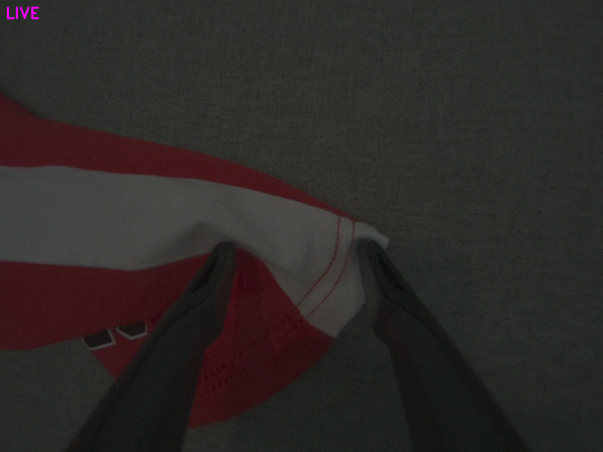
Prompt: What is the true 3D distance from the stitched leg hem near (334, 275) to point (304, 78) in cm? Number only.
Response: 7.6

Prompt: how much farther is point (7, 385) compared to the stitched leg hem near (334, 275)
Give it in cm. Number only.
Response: 2.1

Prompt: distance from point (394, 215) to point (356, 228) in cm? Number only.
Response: 1.5

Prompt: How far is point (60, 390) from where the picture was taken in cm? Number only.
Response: 12.4

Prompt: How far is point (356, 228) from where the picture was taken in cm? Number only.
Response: 10.8

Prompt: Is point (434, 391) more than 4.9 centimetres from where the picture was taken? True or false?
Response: true

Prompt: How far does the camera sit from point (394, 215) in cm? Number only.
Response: 11.0

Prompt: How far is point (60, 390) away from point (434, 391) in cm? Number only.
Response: 14.9

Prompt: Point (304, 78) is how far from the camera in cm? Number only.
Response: 12.0

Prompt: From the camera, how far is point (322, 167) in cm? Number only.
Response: 11.5

